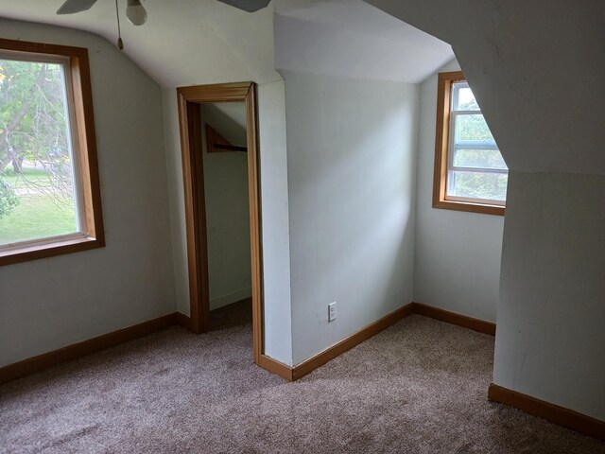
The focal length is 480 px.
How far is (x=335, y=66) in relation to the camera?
2.70 metres

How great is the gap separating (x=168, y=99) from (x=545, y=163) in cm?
241

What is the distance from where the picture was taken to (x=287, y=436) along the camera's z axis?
233 cm

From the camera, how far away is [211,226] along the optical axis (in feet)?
12.6

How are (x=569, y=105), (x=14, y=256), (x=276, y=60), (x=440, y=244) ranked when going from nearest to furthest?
(x=569, y=105) < (x=276, y=60) < (x=14, y=256) < (x=440, y=244)

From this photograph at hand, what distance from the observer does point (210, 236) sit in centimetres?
383

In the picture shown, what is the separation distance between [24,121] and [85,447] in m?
1.87

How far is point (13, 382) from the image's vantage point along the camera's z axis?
9.33 ft

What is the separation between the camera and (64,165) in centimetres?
305

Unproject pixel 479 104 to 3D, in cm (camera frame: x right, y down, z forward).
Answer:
(80, -55, 216)

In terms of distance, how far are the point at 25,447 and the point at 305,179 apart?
1.94m

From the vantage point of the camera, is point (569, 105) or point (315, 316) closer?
point (569, 105)

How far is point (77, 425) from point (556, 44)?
274 centimetres

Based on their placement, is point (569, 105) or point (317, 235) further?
point (317, 235)

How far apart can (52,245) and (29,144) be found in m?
0.63

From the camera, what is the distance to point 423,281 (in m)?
3.78

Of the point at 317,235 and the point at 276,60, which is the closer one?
the point at 276,60

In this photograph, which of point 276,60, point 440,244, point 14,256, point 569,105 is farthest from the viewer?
point 440,244

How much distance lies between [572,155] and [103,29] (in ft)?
8.57

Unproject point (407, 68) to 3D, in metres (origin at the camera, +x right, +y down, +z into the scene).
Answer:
(0.70, -1.05, 3.15)

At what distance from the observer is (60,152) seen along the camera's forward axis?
119 inches

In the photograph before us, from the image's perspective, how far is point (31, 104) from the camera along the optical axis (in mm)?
2854

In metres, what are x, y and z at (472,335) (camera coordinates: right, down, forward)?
(1.22, 0.78, 3.43)
